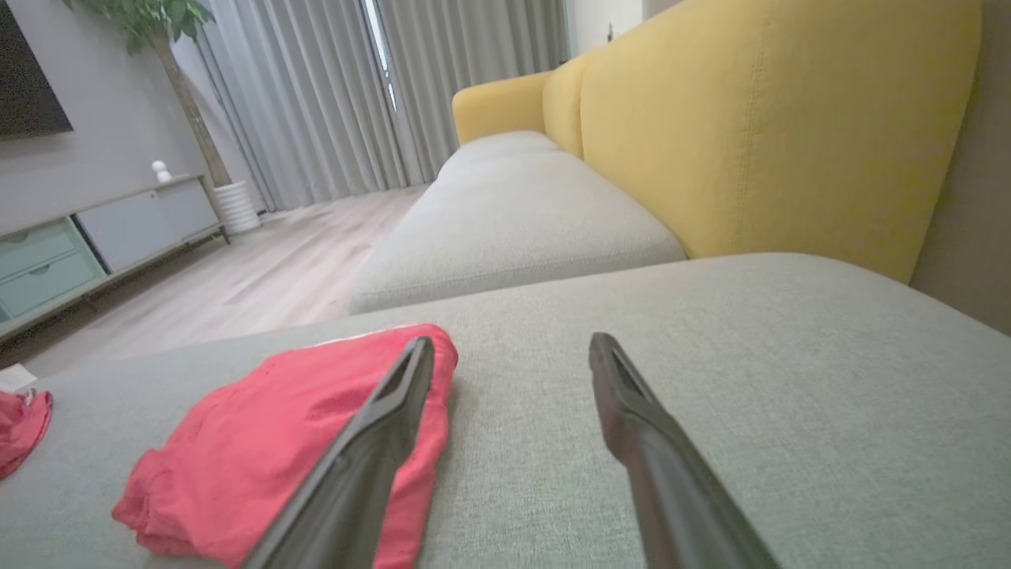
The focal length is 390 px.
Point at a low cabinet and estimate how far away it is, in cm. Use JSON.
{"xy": [103, 230], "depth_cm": 184.8}
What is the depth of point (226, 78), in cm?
313.8
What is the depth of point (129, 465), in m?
0.267
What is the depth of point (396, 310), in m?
0.416
